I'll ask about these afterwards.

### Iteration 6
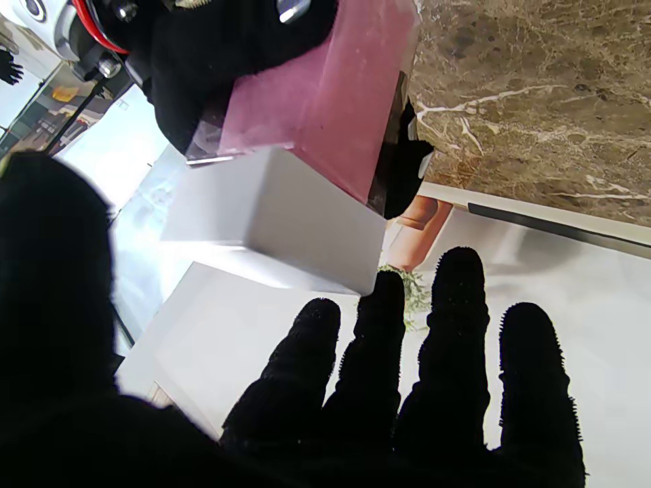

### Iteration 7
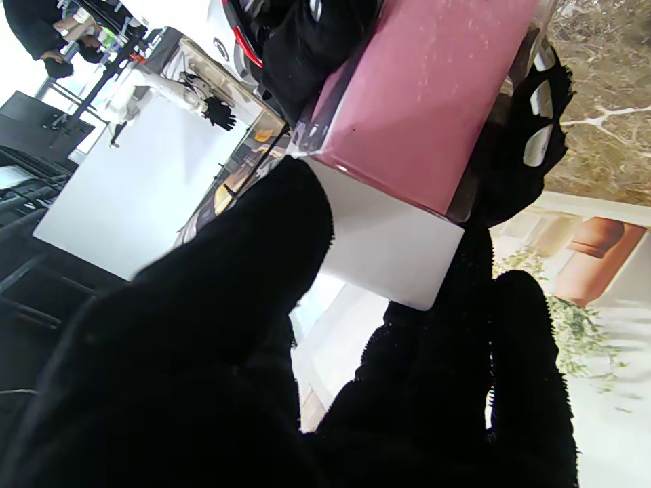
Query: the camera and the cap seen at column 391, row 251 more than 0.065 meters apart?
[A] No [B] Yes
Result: [B] Yes
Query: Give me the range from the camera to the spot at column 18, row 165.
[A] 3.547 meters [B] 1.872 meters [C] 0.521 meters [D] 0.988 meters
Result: [A] 3.547 meters
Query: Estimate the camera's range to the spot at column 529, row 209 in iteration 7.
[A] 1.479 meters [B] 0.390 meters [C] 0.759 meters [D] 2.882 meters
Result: [C] 0.759 meters
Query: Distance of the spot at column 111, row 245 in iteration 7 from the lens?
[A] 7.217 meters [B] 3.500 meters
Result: [B] 3.500 meters
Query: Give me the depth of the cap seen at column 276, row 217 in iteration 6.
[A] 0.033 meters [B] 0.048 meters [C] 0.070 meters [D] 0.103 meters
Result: [D] 0.103 meters
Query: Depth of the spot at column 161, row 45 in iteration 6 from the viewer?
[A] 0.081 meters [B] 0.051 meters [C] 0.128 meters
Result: [C] 0.128 meters
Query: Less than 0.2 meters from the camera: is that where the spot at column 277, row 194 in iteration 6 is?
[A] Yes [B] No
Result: [A] Yes
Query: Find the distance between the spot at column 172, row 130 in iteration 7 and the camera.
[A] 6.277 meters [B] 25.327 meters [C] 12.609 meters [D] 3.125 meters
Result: [D] 3.125 meters
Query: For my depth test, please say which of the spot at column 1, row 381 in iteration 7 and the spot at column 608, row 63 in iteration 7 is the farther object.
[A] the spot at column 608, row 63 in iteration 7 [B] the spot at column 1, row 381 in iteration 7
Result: [B] the spot at column 1, row 381 in iteration 7
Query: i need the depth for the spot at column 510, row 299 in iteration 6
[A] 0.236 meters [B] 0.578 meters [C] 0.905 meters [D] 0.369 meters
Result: [B] 0.578 meters
